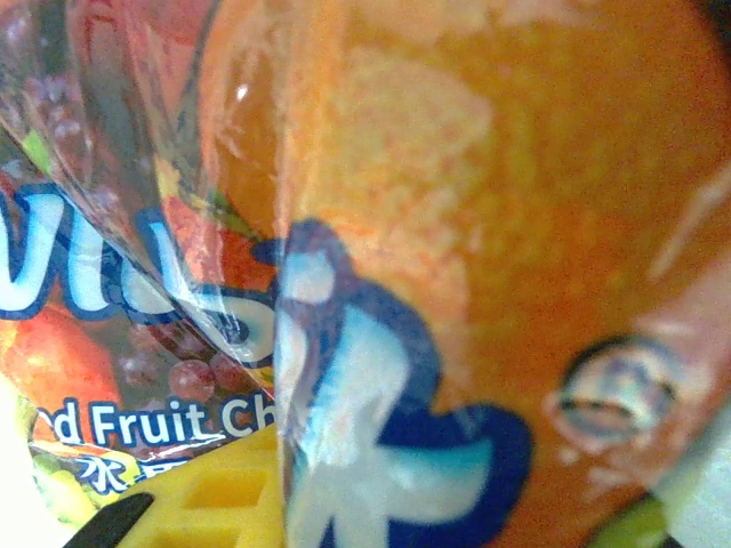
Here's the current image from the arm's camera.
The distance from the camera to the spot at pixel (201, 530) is 5.6cm.
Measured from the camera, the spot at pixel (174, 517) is 5.7cm away.
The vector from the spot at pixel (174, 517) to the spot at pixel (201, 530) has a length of 0.5cm.
